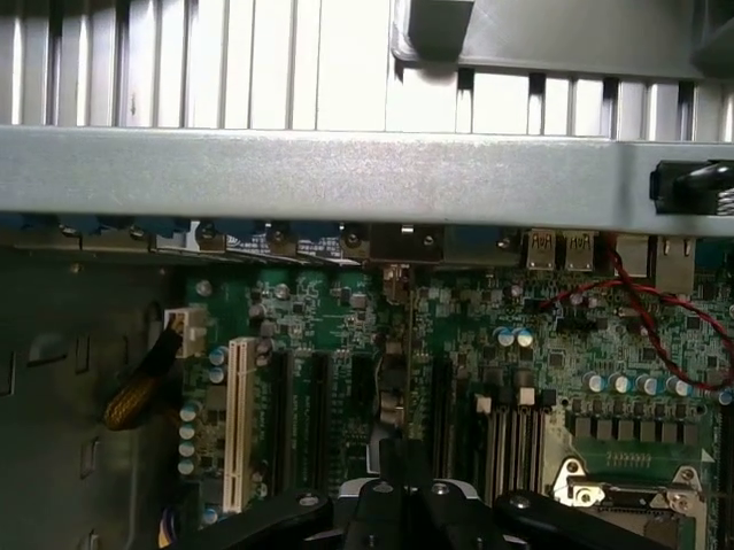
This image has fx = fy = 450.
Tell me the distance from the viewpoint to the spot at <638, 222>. 81mm, roughly.
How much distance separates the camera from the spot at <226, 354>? Somewhere near 233mm.
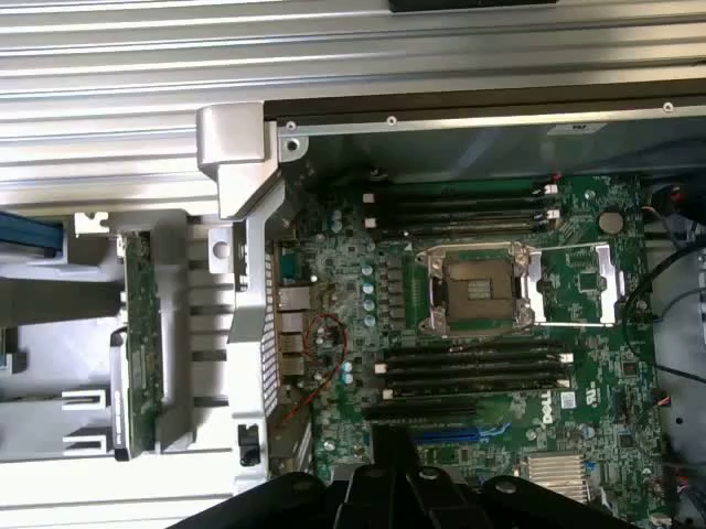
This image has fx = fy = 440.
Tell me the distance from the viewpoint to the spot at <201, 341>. 378mm, roughly.
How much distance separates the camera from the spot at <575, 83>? Somewhere near 383mm.
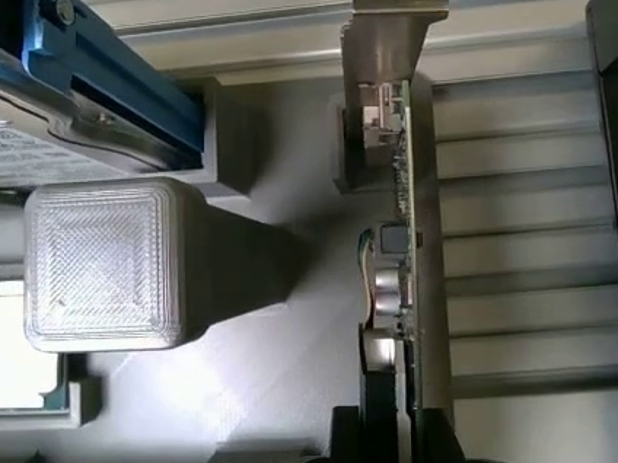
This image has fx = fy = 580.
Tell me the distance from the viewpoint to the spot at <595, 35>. 221mm, roughly.
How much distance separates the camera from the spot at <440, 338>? Somewhere near 226mm.
